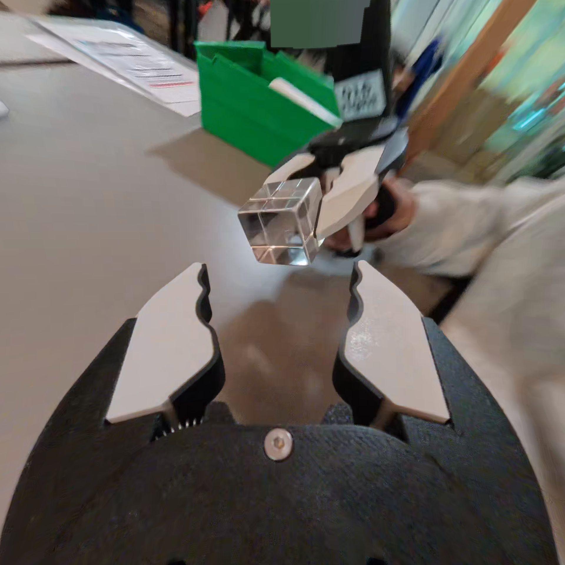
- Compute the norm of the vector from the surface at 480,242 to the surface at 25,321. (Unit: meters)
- approximately 0.453 m
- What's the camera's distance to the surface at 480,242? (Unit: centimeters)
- approximately 30.0 cm
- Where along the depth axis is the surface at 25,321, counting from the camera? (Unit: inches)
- approximately 6.3 in
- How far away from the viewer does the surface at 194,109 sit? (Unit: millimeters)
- approximately 428 mm
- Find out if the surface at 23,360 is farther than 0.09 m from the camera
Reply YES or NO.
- YES
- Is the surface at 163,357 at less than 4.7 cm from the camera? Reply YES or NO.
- NO
